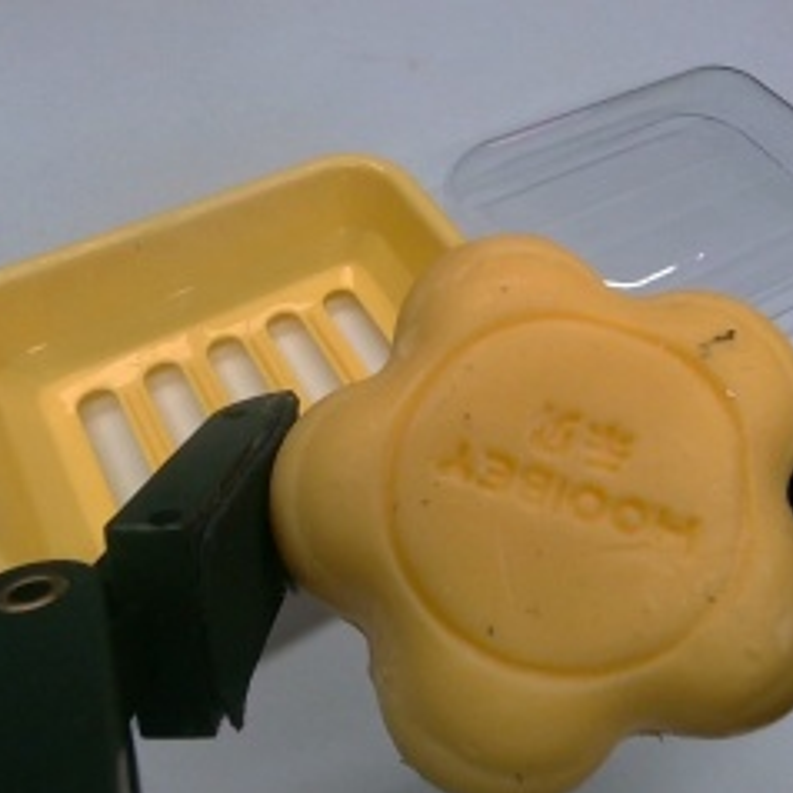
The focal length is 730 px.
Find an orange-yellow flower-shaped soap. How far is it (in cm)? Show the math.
Location: (534, 521)
Opposite edges: (468, 244), (635, 730)
Size in the image = √((635 - 468)² + (730 - 244)²) = 514 px
Real size ≈ 4.9 cm
Distance = focal length × real size / size in the image = 730 × 4.9 / 514 = 7.0 cm
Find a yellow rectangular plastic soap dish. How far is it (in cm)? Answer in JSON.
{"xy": [228, 301], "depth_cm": 20.2}
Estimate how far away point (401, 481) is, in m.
0.06
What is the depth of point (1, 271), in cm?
17.2
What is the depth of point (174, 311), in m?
0.20
